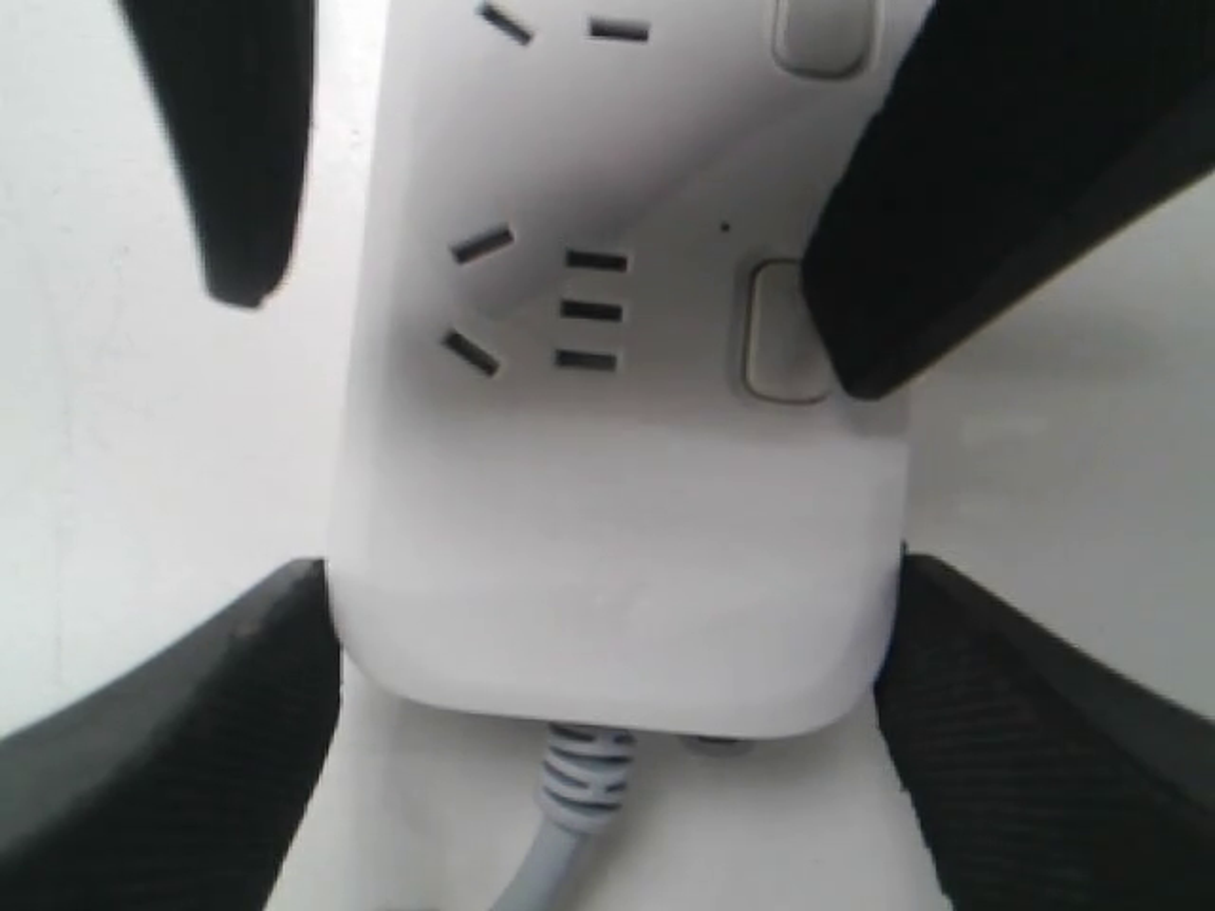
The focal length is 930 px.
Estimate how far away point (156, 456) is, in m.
0.141
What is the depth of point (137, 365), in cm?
14.2
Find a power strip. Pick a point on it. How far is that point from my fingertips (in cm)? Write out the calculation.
Where the fingertips would meet: pixel (617, 662), depth ~ 12.0 cm
Power strip: pixel (617, 507), depth ~ 11.2 cm
Ahead = object depth - fingertip depth = 11.2 - 12.0 = -0.8 cm
Right of the fingertips ~ 0.0 cm
Down from the fingertips ~ -2.1 cm
Total distance = sqrt(ahead**2 + right**2 + down**2) = sqrt((-0.8)**2 + 0.0**2 + (-2.1)**2) = 2.2 cm
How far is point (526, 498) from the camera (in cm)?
11.2
